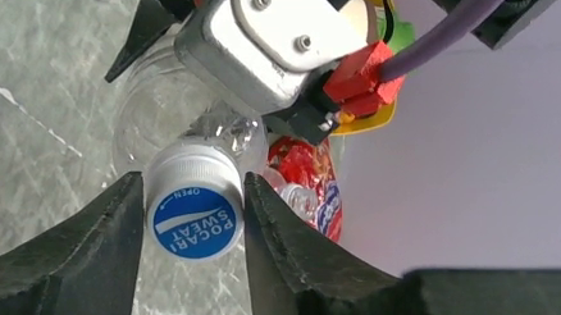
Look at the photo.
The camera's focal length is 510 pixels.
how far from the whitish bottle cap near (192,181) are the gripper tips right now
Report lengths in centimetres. 0.6 cm
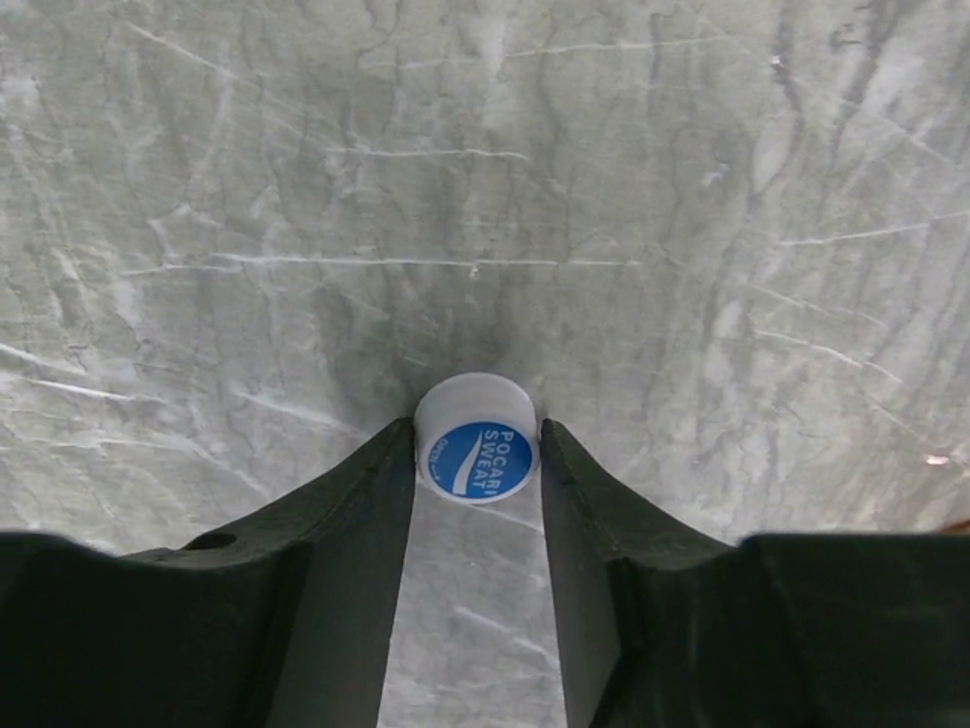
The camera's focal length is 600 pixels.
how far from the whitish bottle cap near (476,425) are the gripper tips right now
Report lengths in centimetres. 1.6 cm
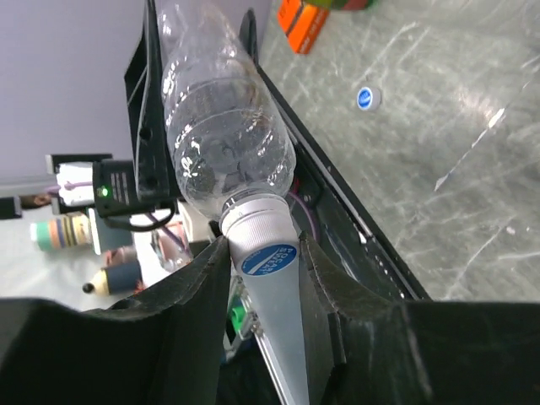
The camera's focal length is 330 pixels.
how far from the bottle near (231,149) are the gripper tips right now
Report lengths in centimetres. 4.6 cm
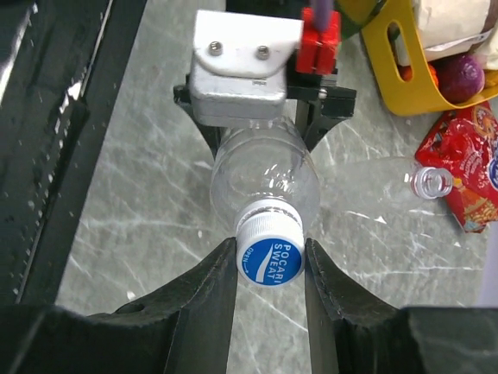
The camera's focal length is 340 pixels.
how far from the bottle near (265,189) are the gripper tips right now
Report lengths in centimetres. 4.0 cm
